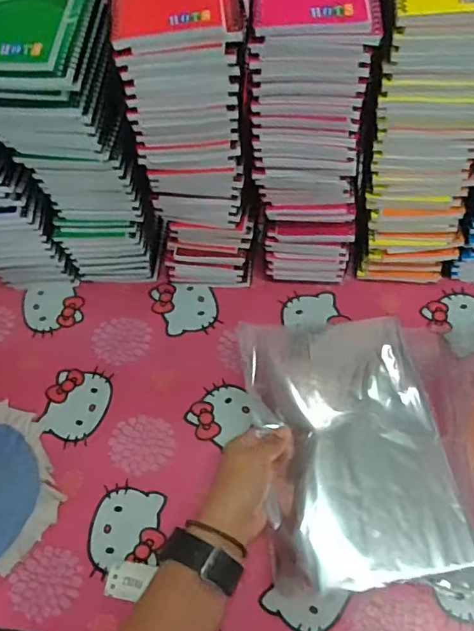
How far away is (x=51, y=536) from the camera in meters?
0.477

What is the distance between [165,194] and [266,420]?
248mm

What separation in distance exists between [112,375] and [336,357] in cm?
24.9

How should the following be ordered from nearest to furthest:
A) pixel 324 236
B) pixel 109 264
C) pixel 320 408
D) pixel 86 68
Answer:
pixel 86 68 < pixel 320 408 < pixel 324 236 < pixel 109 264

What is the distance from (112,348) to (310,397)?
0.239m

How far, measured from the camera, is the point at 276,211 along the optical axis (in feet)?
1.691

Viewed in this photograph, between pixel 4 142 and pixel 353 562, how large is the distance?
1.542ft

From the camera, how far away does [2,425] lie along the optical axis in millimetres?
546

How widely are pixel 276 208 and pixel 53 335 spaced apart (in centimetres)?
30.3

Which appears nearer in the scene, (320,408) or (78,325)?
(320,408)

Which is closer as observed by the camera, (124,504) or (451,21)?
(451,21)

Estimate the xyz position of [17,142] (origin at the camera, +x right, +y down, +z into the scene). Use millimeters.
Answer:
(-187, -147, 463)

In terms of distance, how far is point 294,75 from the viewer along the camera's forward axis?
399 millimetres

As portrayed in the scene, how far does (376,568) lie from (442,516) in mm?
77

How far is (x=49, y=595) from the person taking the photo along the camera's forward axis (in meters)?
0.447

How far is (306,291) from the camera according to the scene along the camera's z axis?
1.940 ft

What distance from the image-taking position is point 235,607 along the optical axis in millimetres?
419

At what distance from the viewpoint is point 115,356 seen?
579 mm

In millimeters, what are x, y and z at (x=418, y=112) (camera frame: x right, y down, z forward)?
(149, -165, 414)

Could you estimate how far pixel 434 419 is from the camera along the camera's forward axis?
0.474 metres

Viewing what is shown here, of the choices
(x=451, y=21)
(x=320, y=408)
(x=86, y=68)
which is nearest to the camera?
(x=451, y=21)

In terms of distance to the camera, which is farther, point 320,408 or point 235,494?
point 320,408

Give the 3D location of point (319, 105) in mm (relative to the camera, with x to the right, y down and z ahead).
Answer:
(68, -168, 416)
